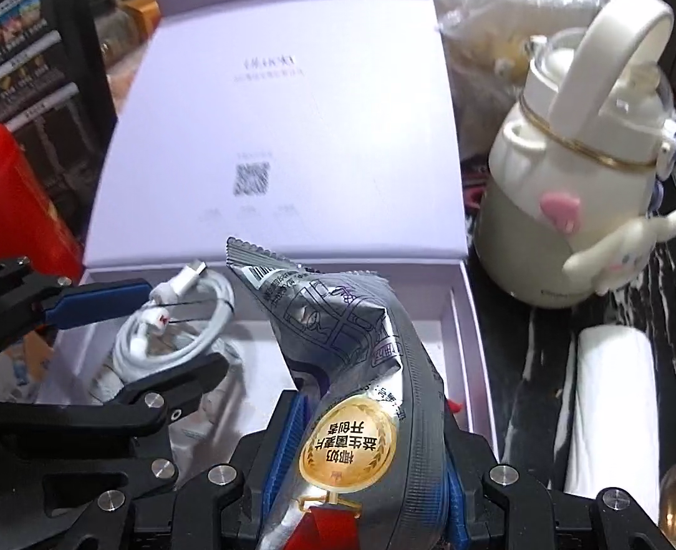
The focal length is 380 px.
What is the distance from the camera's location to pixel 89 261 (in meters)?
0.202

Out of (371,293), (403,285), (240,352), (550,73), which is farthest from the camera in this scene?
(240,352)

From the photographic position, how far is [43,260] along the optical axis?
0.226 m

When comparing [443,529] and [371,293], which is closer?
[443,529]

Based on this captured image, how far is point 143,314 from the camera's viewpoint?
0.527 ft

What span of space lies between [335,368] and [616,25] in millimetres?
158

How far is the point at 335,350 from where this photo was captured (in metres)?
0.104

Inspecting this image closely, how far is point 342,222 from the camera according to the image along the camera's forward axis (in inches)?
7.52

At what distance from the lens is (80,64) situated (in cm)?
21.4

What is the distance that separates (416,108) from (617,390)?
19.3cm

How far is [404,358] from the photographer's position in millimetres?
88

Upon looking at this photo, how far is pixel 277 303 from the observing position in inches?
4.24

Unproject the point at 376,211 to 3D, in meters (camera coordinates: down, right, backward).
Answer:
(-0.032, 0.019, -0.191)

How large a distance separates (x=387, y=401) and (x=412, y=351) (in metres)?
0.017

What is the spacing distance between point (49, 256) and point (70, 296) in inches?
5.74

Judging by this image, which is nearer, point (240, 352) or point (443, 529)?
point (443, 529)

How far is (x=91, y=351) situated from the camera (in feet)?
0.647

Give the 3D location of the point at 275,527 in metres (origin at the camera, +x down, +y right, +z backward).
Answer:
(0.048, -0.013, -0.062)

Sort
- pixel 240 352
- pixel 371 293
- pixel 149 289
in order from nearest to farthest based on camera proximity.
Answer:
pixel 371 293
pixel 149 289
pixel 240 352

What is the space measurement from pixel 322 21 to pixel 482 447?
0.266 metres

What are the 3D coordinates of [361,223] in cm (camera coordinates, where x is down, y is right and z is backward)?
(-2.5, 1.1, -19.0)

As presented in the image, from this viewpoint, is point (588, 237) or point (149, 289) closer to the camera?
point (588, 237)

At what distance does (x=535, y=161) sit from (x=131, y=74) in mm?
400
